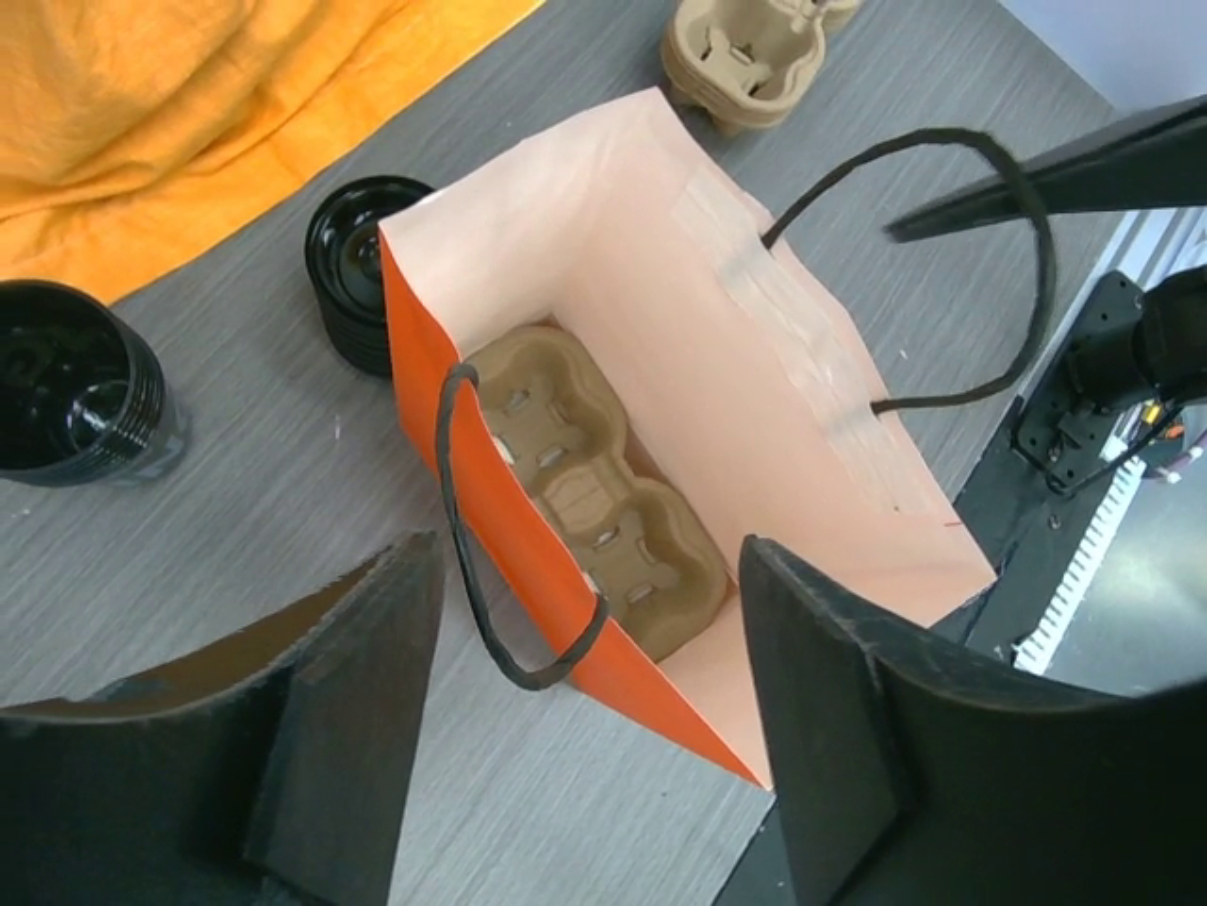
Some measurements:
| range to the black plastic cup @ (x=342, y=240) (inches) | 15.9 |
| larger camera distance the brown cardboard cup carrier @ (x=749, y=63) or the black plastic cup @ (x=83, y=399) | brown cardboard cup carrier |
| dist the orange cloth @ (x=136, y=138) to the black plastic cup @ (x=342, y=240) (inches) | 5.2 |
